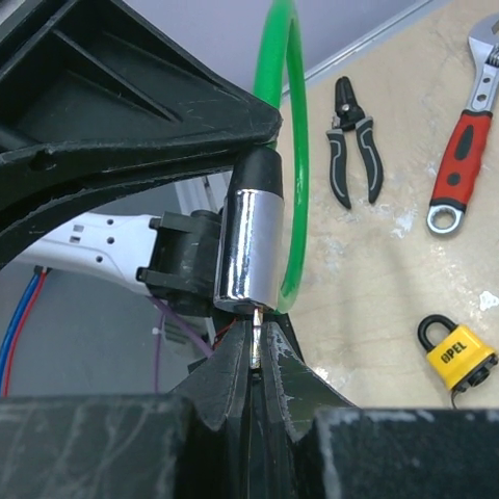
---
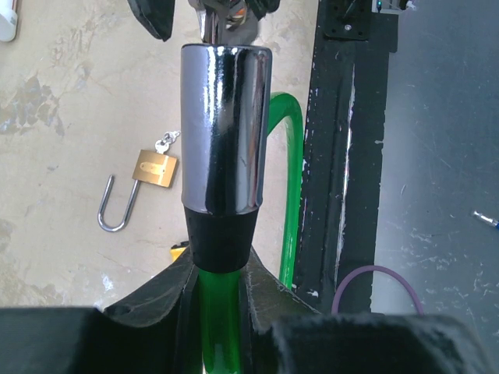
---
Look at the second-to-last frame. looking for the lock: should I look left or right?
right
